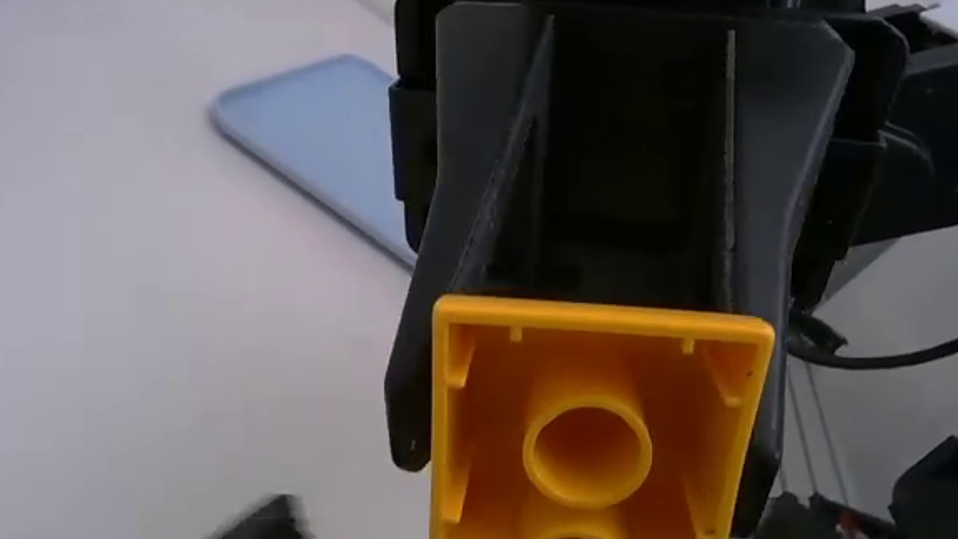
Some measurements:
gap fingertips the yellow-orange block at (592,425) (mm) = 30
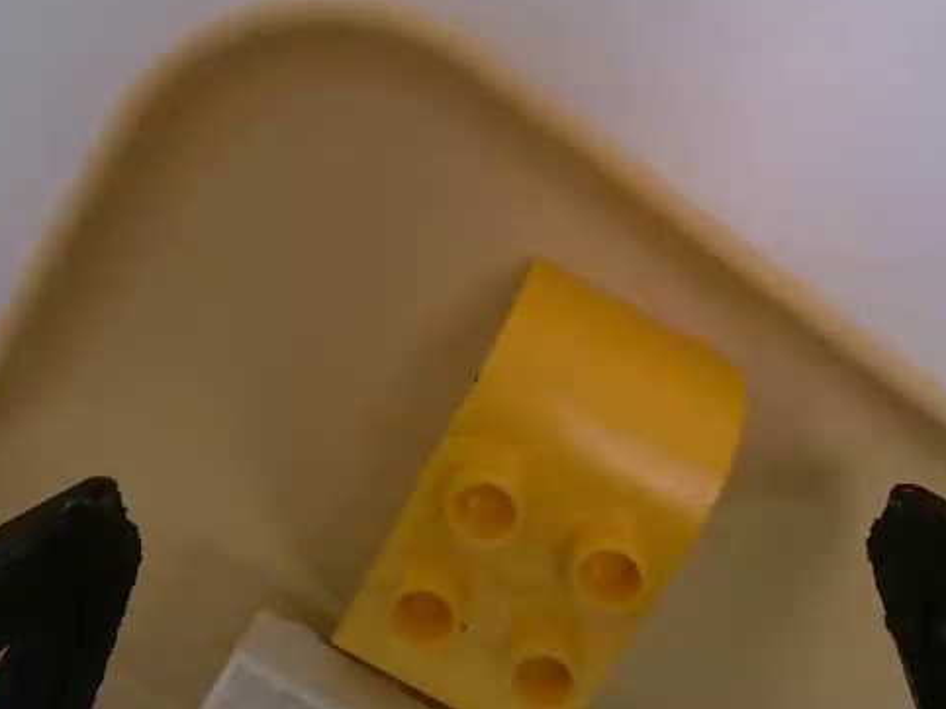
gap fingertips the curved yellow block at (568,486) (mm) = 12
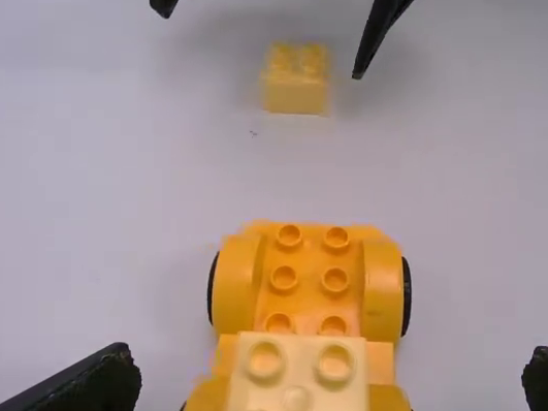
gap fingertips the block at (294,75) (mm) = 151
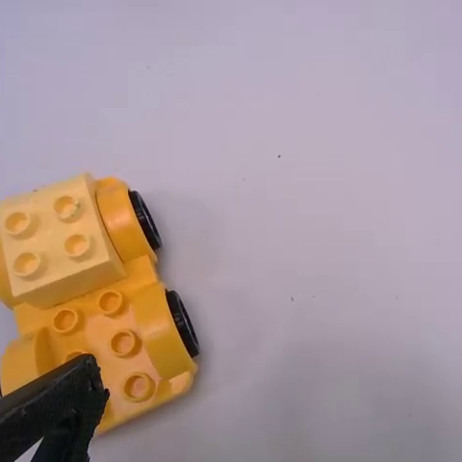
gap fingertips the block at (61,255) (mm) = 87
